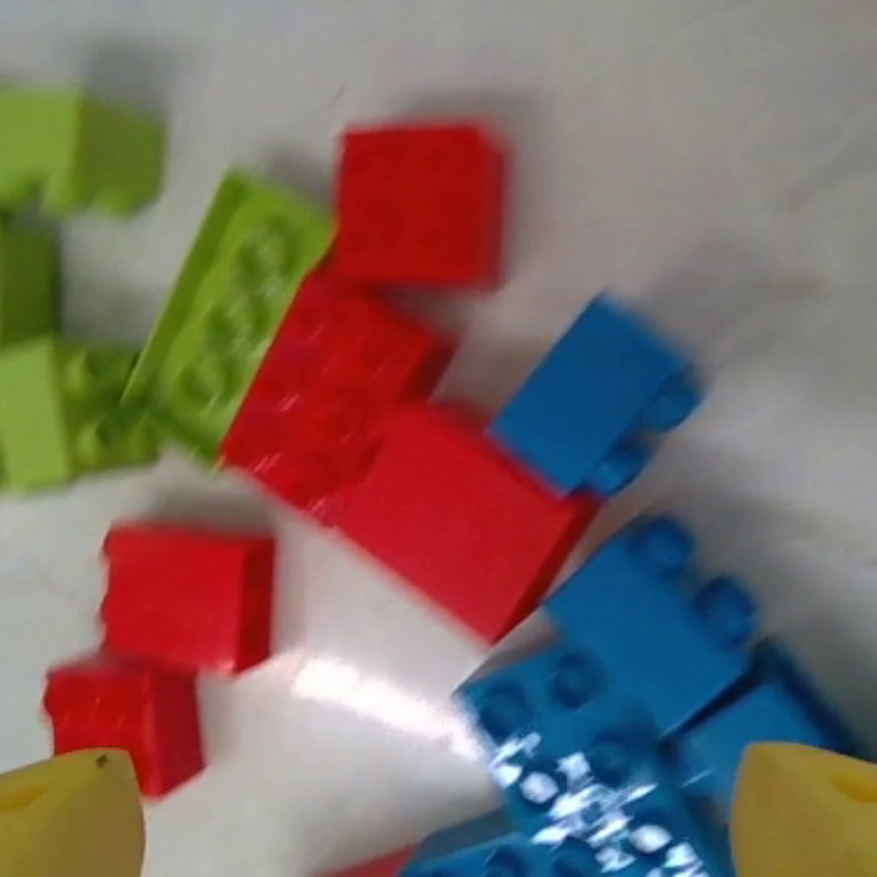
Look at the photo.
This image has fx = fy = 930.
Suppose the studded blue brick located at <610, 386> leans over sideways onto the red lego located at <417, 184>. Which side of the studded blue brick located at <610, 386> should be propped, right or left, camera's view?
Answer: left
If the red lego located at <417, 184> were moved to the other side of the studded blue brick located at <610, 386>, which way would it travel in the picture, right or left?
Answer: right
